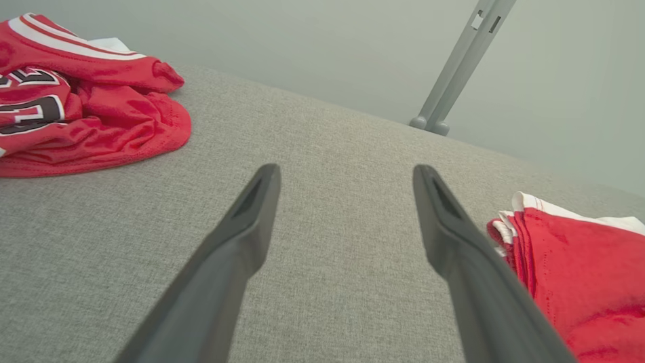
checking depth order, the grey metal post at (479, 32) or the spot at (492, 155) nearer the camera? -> the spot at (492, 155)
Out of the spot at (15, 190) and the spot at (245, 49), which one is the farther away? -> the spot at (245, 49)
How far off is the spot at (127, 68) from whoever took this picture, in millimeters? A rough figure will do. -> 290 mm
